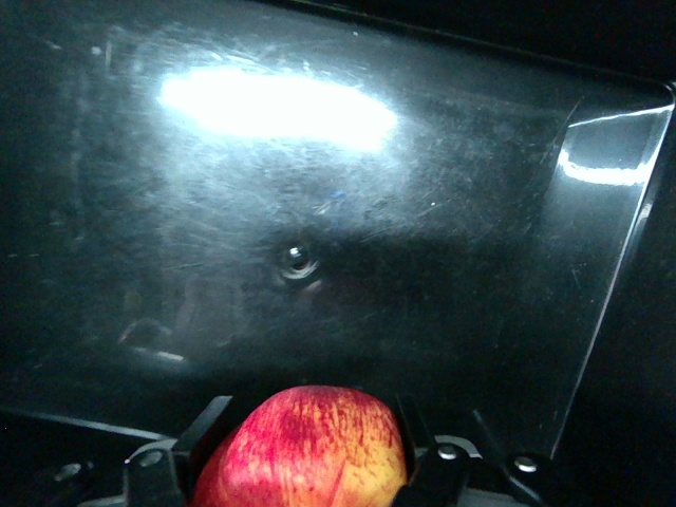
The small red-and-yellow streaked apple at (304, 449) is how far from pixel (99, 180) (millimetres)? 155 millimetres
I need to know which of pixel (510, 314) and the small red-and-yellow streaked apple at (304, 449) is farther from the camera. pixel (510, 314)
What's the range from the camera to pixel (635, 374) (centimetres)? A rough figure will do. 18 centimetres
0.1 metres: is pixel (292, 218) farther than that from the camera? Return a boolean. true
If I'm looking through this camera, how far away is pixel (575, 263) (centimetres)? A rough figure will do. 19 centimetres
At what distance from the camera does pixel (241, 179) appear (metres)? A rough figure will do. 0.19 metres
